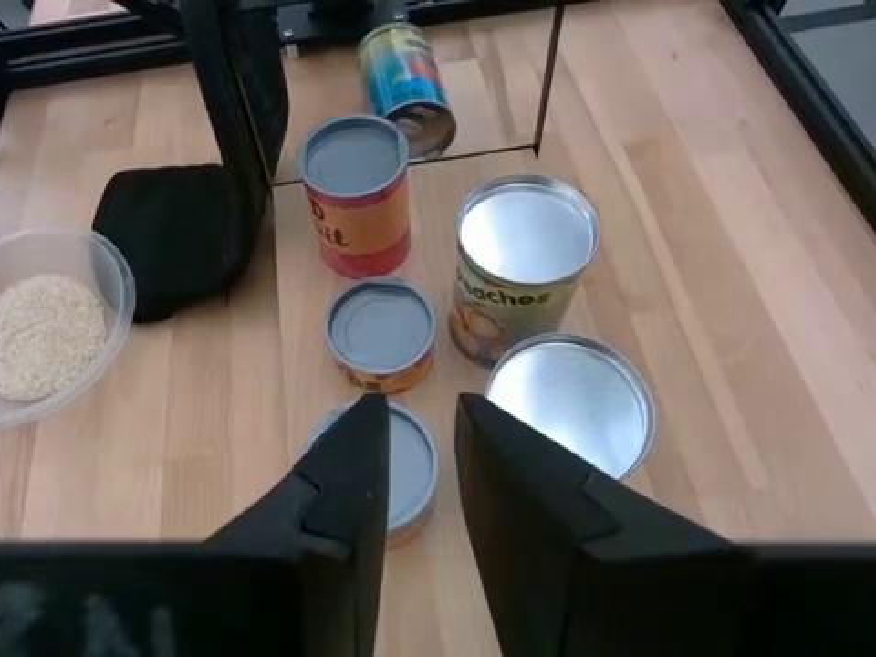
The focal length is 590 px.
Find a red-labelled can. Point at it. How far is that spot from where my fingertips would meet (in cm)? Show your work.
Where the fingertips would meet: at (421, 428), depth ≈ 10.9 cm
Red-labelled can: at (353, 157), depth ≈ 34.7 cm
Ahead = object depth − fingertip depth = 34.7 − 10.9 = 23.8 cm
Right of the fingertips ≈ -1.7 cm
Down from the fingertips ≈ -11.9 cm
Distance = √(ahead² + right² + down²) = √(23.8² + (-1.7)² + (-11.9)²) = 26.7 cm
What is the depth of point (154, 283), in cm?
44.4
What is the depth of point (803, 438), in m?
0.365
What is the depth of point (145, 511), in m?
0.380
